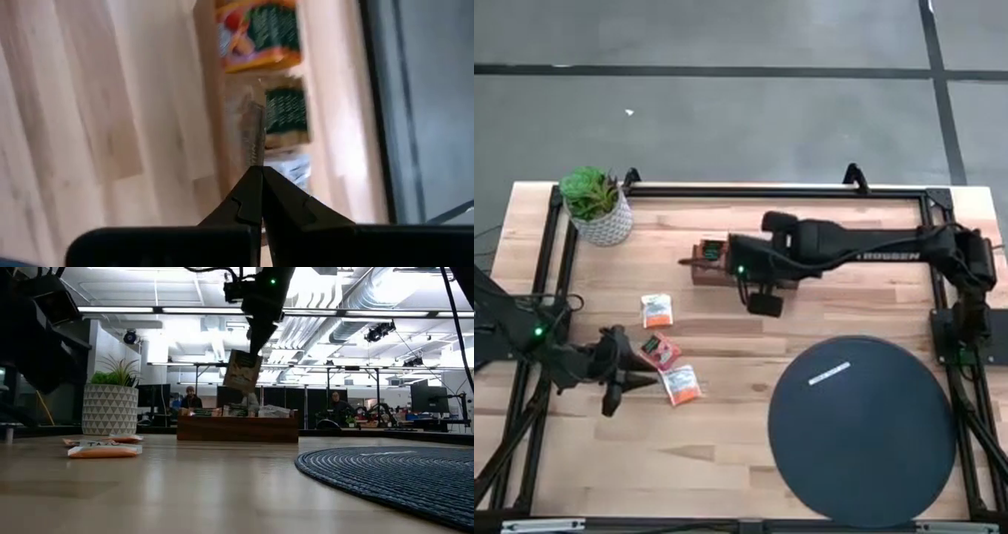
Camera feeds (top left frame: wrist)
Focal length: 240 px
Prompt: Camera-wise, the tray @ (209,96) or the surface at (346,203), which is closer?
Response: tray @ (209,96)

Prompt: distance camera the surface at (119,155)
Measure in centimeters. Digits only.
Response: 23.4

Prompt: Please tell me the depth of the surface at (155,134) as seen from the camera. Measure in centimeters. Digits only.
Response: 24.6

Prompt: Calculate the distance from the surface at (210,81) to the surface at (77,148). Measure in centimeters. Digits only.
Response: 14.5

Prompt: How far off is the surface at (210,81) from whoever took this picture in centimeters? Digits only.
Response: 26.7

Prompt: does the camera sit more than 40 cm from the surface at (155,168)
Return a boolean.
Response: False

